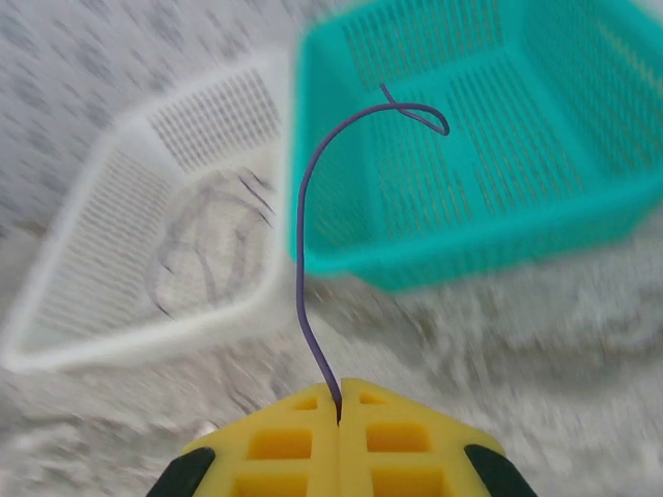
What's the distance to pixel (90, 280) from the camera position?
about 16.1 in

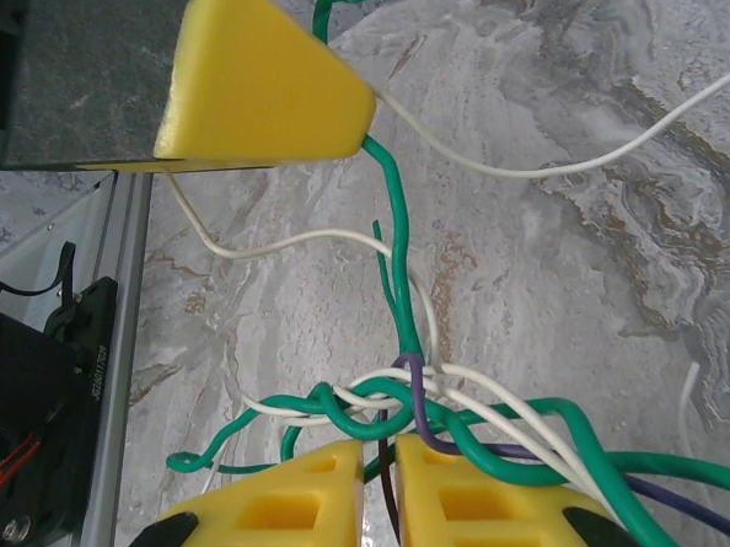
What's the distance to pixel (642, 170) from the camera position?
about 8.1 in

